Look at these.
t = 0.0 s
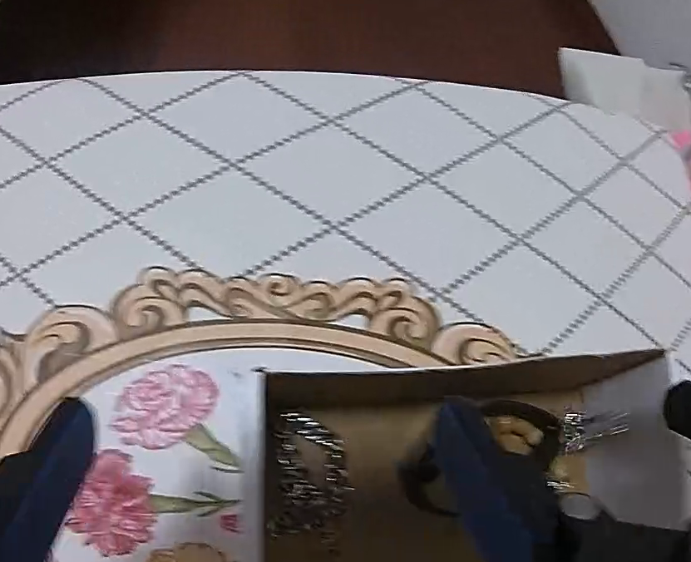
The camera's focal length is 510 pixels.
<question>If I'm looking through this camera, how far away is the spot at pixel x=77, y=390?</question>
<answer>20 cm</answer>
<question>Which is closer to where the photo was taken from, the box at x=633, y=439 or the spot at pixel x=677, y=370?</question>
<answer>The box at x=633, y=439</answer>
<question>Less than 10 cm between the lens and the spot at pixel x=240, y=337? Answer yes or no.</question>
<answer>No</answer>
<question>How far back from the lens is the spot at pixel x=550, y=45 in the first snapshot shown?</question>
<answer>102 cm</answer>
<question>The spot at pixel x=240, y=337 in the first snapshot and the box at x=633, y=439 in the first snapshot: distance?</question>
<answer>19 cm</answer>
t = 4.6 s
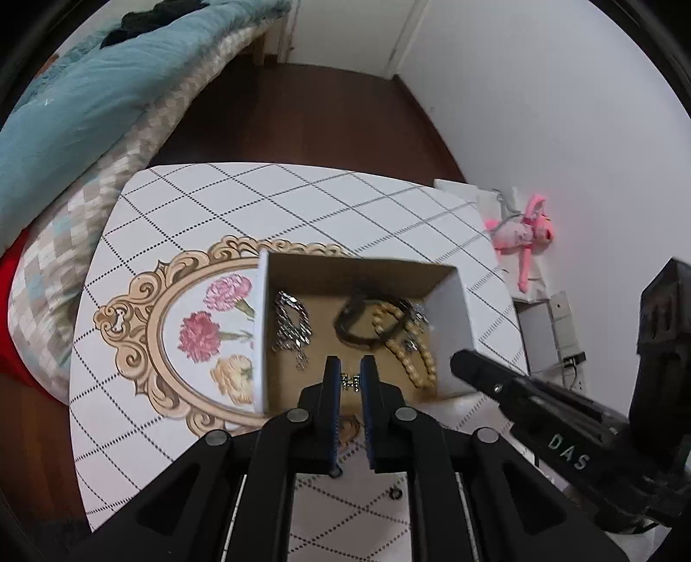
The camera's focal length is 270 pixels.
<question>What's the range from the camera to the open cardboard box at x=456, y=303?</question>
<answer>23 cm</answer>
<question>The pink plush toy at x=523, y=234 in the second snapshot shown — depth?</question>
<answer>67 cm</answer>
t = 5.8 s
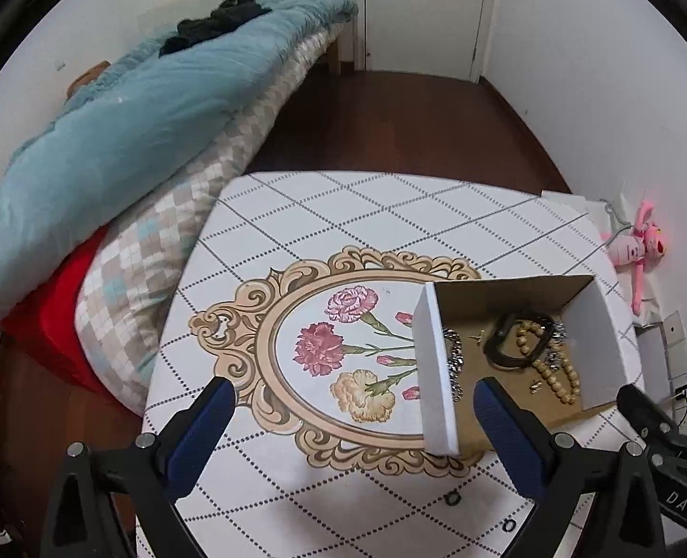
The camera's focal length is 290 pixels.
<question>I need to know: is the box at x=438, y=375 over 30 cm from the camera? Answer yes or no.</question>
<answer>No</answer>
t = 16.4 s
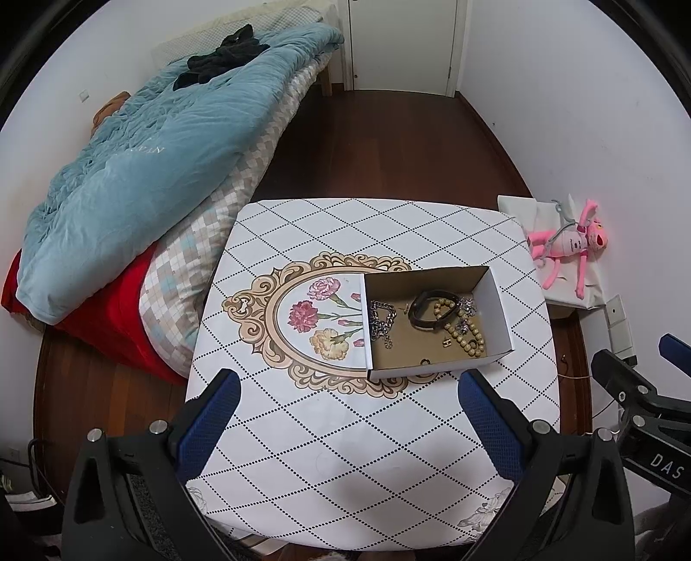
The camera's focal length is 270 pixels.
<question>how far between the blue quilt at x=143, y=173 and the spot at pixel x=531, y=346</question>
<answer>71 cm</answer>
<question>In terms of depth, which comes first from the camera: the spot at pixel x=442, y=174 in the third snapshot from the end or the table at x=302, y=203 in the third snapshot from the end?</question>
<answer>The table at x=302, y=203 in the third snapshot from the end</answer>
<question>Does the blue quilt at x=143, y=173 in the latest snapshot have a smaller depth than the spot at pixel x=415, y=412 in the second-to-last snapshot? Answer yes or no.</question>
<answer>No</answer>
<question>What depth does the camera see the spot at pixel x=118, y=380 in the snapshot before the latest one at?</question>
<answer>24 cm</answer>
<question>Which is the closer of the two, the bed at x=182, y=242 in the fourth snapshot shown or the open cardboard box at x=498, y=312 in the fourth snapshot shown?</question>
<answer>The open cardboard box</answer>
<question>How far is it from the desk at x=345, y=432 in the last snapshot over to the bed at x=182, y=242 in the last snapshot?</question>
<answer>42 cm</answer>
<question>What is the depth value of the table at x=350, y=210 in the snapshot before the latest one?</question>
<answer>33 cm</answer>
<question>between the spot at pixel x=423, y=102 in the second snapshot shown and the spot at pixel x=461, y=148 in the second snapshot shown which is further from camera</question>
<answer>The spot at pixel x=423, y=102 in the second snapshot shown</answer>
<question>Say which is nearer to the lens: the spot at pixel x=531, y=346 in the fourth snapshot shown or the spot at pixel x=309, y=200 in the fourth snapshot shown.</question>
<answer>The spot at pixel x=531, y=346 in the fourth snapshot shown</answer>
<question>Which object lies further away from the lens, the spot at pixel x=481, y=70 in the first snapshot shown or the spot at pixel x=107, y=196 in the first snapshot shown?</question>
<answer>The spot at pixel x=481, y=70 in the first snapshot shown</answer>
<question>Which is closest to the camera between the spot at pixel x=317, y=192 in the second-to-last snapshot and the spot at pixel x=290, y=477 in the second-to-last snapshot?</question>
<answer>The spot at pixel x=290, y=477 in the second-to-last snapshot</answer>
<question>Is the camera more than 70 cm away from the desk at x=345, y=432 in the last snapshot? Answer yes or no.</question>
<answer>No</answer>
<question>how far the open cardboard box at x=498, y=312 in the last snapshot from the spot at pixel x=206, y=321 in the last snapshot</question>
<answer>42 cm</answer>
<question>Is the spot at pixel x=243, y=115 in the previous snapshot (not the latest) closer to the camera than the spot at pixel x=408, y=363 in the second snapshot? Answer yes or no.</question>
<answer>No</answer>
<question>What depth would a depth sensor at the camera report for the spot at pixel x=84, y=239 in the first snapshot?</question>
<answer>23 cm</answer>
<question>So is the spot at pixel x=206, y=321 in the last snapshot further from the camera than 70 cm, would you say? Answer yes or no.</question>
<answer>No</answer>
